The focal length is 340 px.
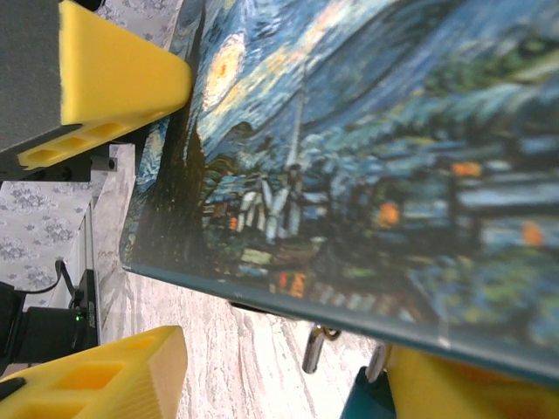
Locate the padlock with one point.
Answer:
(362, 403)

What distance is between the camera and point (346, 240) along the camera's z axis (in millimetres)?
46

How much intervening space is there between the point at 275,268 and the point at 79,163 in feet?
0.491

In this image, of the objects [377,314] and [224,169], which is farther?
[224,169]

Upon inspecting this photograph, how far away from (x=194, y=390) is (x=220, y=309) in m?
0.051

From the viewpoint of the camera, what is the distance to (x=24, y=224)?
1.968 ft

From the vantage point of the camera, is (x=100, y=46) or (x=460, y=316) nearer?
(x=460, y=316)

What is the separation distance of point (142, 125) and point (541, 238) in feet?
0.390

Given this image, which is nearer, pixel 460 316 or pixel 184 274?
pixel 460 316

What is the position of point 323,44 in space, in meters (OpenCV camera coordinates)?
(0.008, -0.030, 0.061)

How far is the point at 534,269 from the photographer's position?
2.9 centimetres

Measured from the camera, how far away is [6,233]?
59.3cm

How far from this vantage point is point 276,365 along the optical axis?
0.155 meters

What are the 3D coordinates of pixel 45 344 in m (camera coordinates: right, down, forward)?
(-0.261, 0.150, 0.375)

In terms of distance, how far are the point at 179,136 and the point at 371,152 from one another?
0.079 meters

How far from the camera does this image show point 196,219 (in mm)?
84

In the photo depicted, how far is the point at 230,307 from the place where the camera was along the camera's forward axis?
0.195 meters

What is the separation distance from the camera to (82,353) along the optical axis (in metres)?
0.074
